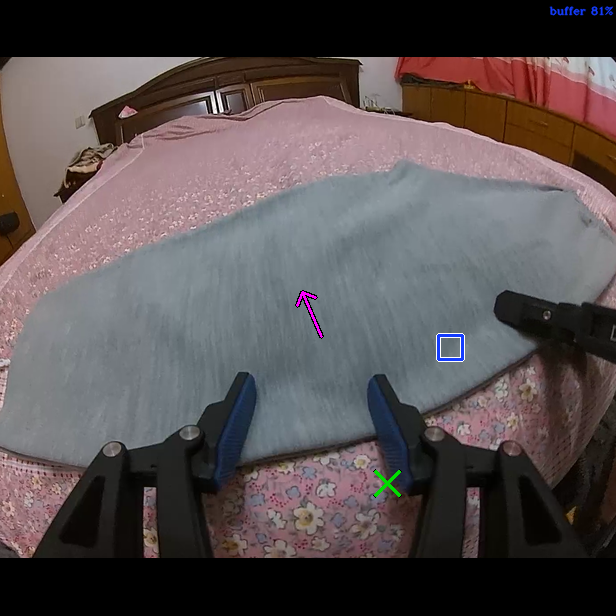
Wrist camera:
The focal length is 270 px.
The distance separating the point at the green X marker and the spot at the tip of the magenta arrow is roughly 9.7 centimetres.
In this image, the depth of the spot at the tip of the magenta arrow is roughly 13.8 centimetres.
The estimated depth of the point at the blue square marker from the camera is 11.7 centimetres.
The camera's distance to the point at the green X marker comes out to 8.3 centimetres.
